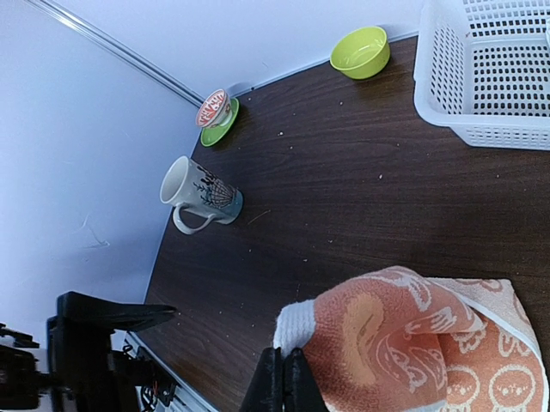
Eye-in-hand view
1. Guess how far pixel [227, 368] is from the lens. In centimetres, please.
Depth: 42.8 cm.
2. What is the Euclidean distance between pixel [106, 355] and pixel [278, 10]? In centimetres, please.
Close to 61.3 cm.
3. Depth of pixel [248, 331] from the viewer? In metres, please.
I'd say 0.431 m.
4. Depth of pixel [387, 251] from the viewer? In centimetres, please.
Roughly 33.8 cm.
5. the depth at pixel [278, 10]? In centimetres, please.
It's 49.7 cm away.
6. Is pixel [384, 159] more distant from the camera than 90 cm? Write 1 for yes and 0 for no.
0
